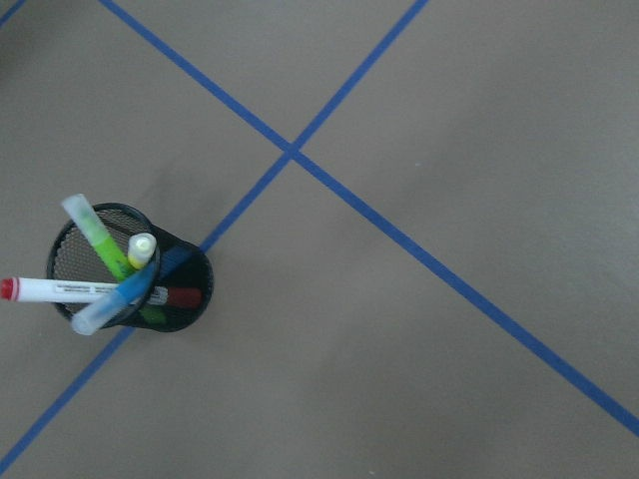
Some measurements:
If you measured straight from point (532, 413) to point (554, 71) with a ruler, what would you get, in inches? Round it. ~11 in.
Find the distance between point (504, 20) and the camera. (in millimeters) ~411 mm.
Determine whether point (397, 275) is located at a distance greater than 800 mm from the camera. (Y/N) N.
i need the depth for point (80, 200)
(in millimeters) ~295 mm.
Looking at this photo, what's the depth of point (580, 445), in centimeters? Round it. ~31 cm.
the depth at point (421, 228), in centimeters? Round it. ~37 cm.
